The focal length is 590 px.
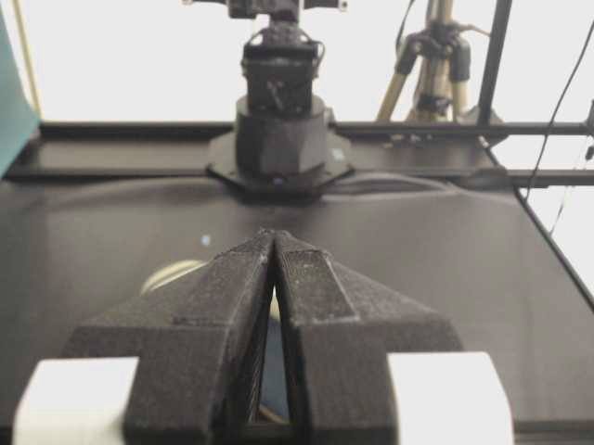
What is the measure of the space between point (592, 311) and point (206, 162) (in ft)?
1.749

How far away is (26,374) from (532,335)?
0.457 m

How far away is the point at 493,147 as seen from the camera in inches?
36.81

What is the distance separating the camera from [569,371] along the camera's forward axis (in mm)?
515

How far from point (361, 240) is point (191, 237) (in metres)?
0.199

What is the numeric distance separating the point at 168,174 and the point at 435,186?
0.370m

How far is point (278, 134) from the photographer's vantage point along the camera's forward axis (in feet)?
2.516

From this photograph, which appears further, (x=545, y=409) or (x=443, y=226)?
(x=443, y=226)

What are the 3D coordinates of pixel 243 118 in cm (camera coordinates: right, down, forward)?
(-5.6, -13.2, 77.4)

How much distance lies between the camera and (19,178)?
811 mm

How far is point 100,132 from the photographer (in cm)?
94.7

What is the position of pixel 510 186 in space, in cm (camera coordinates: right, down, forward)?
(30.8, -4.4, 81.1)

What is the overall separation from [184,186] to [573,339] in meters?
0.500

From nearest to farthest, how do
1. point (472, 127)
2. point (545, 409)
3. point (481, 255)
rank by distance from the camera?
1. point (545, 409)
2. point (481, 255)
3. point (472, 127)

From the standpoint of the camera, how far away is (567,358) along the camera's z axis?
0.529 meters

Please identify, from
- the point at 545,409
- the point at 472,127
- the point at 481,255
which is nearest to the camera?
the point at 545,409

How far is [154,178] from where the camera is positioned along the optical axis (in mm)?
819

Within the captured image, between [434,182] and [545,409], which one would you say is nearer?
[545,409]

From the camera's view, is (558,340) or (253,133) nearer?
(558,340)

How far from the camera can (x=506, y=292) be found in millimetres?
610

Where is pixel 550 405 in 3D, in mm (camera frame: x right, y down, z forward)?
(217, 154, 483)

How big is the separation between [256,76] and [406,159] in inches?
11.29

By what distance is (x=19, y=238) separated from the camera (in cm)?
68.4
